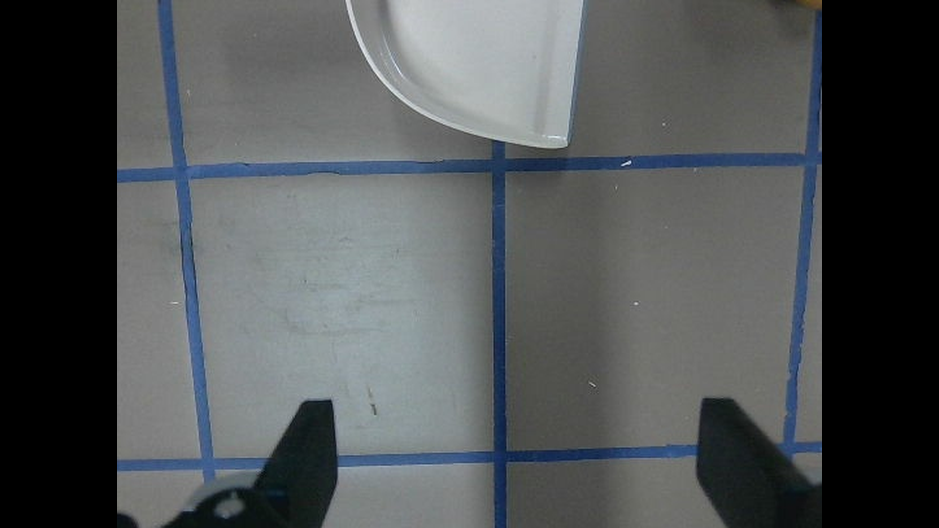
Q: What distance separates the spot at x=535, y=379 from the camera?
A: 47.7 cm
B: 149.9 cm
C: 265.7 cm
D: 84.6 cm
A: A
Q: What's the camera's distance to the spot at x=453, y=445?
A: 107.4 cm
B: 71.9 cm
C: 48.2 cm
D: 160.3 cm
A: C
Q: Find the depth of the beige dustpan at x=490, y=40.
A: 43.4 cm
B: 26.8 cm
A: A
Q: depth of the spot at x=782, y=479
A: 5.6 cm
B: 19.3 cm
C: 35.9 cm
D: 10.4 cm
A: D
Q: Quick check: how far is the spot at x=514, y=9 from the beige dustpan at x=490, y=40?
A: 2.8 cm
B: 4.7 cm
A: A
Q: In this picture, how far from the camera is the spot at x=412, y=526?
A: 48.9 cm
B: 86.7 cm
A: A
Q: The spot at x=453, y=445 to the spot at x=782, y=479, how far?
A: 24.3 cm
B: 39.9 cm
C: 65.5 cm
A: B
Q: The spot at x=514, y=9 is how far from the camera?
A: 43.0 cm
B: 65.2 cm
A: A
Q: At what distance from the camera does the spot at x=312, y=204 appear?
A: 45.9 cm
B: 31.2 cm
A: A
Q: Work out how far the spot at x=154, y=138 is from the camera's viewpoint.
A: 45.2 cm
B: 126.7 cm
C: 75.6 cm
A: A
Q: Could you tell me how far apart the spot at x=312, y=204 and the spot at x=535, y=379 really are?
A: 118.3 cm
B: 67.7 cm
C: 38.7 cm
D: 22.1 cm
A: D
